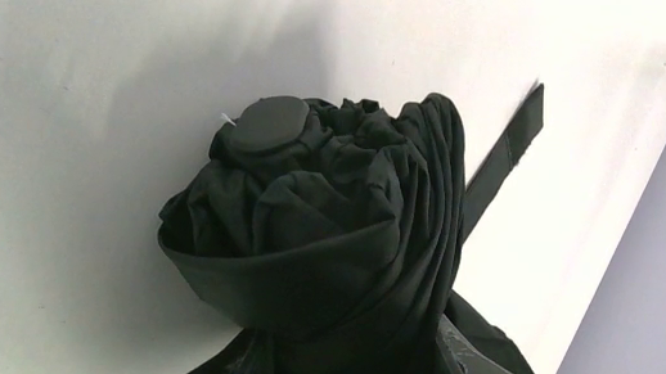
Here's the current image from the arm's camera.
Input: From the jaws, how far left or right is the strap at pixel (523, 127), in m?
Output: Roughly 0.09 metres to the right for the strap at pixel (523, 127).
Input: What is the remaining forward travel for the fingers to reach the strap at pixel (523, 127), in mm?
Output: Around 139 millimetres to go.
